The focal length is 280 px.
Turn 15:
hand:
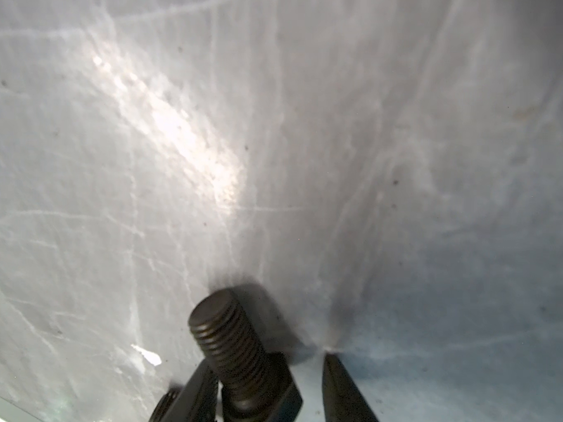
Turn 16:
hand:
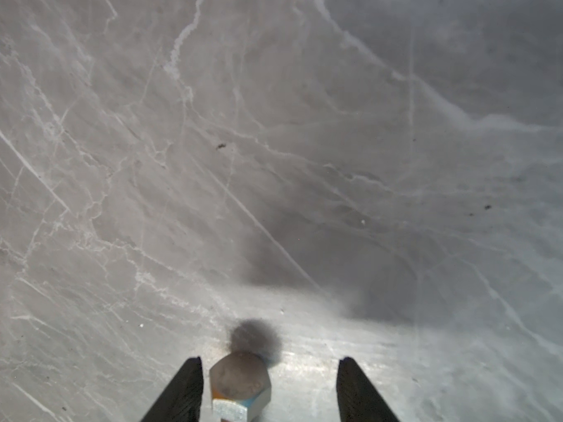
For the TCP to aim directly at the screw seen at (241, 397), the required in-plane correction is 1 centimetre to the left and 2 centimetres down.
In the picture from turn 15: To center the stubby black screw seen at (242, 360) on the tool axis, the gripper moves 1 centimetre to the left and 2 centimetres up.
